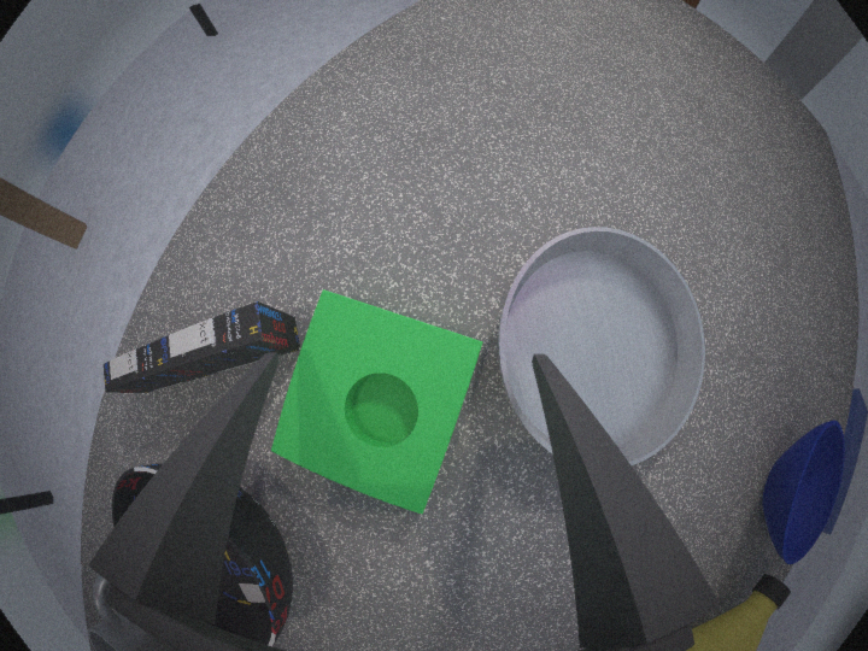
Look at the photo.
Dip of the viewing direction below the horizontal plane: 81 degrees
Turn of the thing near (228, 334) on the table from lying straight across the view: 15 degrees
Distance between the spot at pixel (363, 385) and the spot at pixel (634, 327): 12 cm
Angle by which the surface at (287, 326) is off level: 90 degrees
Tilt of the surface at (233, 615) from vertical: 21 degrees
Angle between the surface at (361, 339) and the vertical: 90 degrees
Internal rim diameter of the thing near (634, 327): 10 cm
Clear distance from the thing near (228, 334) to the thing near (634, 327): 8 cm
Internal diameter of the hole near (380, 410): 3 cm
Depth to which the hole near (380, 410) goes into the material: 1 cm
